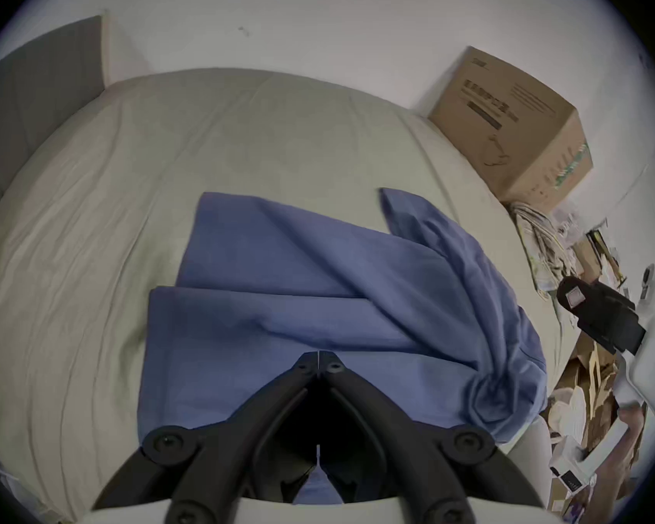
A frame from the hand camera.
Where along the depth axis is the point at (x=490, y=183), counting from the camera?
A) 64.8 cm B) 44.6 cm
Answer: A
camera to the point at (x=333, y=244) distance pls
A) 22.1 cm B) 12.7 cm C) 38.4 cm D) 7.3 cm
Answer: A
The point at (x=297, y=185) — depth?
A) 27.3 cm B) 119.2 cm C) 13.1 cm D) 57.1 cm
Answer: A
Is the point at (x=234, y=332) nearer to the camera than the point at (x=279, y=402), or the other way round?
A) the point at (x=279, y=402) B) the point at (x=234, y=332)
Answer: A
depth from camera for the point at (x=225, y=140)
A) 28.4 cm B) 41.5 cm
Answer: A
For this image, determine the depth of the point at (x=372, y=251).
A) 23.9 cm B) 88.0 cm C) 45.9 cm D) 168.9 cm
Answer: A
